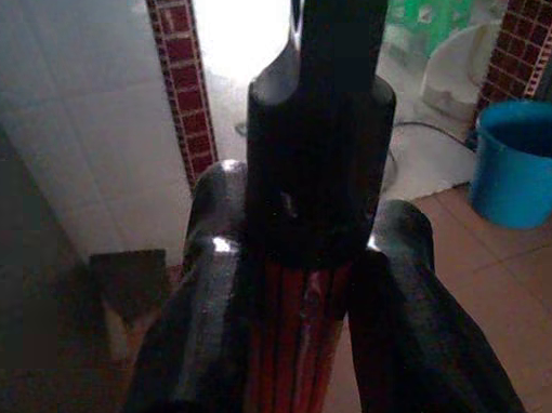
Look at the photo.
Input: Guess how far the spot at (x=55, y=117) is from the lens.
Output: The spot at (x=55, y=117) sits 79.0 cm from the camera.
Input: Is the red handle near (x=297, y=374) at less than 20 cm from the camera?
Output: yep
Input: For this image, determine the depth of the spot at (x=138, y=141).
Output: From the lens, the spot at (x=138, y=141) is about 86.6 cm away.
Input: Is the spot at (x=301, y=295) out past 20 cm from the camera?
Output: nope
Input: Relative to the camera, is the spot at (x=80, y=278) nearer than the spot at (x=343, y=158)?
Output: nope
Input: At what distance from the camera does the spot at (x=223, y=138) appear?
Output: As far as I can tell, the spot at (x=223, y=138) is 101.1 cm from the camera.
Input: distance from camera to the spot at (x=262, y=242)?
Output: From the viewpoint of this photo, the spot at (x=262, y=242) is 7.6 cm away.
